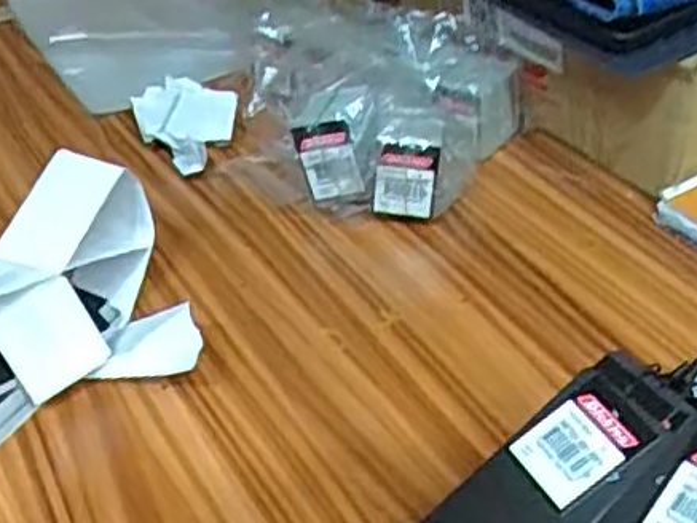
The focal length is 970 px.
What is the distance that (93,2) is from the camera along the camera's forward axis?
2.877 ft

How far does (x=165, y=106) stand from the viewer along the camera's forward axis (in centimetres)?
66.5

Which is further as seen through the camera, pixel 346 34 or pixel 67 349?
pixel 346 34

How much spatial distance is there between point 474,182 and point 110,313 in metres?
0.25

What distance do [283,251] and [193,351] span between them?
12.8 centimetres

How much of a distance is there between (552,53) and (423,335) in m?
0.21

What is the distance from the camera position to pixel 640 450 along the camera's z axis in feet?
1.26

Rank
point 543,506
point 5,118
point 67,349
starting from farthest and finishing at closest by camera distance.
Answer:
point 5,118 → point 67,349 → point 543,506

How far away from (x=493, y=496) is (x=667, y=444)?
0.07m

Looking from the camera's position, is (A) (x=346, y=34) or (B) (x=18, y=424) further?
(A) (x=346, y=34)

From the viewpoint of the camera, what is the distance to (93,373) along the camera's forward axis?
0.51m

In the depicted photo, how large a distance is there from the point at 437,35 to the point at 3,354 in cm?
34.2

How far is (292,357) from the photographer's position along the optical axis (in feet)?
1.73

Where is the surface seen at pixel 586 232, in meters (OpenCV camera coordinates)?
(0.145, -0.018, 0.598)

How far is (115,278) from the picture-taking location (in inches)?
21.64

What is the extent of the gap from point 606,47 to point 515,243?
12.6 cm

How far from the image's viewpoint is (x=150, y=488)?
0.46m

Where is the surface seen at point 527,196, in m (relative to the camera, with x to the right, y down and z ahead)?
(0.115, -0.041, 0.625)

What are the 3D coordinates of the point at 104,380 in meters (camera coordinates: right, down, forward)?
(-0.130, 0.063, 0.512)

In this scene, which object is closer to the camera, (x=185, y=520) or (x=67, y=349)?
(x=185, y=520)

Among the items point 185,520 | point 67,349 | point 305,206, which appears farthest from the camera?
point 305,206

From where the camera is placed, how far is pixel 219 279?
57.5 cm

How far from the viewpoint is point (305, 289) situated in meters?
0.57
